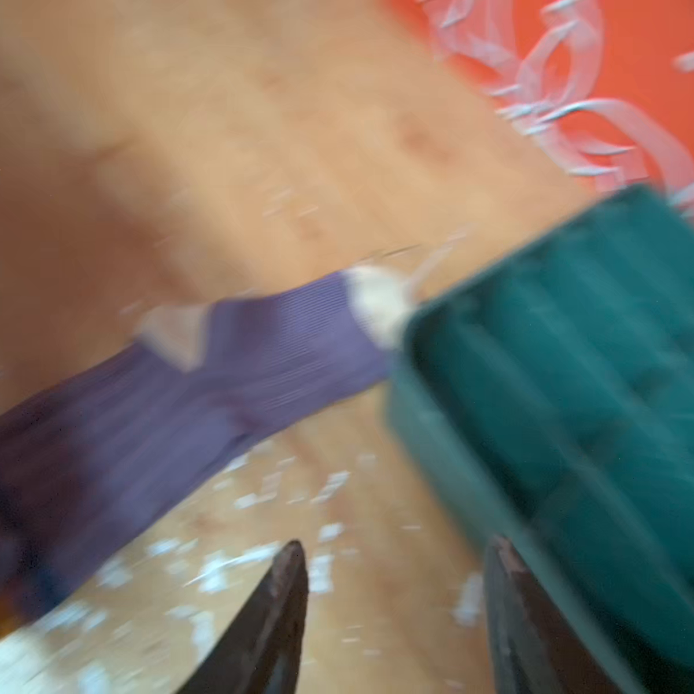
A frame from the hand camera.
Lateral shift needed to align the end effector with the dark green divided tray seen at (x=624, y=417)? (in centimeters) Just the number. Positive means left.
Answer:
-14.5
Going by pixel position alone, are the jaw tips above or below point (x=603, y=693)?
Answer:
above
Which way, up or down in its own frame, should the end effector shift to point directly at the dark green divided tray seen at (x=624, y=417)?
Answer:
down
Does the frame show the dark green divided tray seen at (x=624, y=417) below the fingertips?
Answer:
no
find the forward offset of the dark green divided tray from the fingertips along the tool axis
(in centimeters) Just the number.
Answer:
13.3
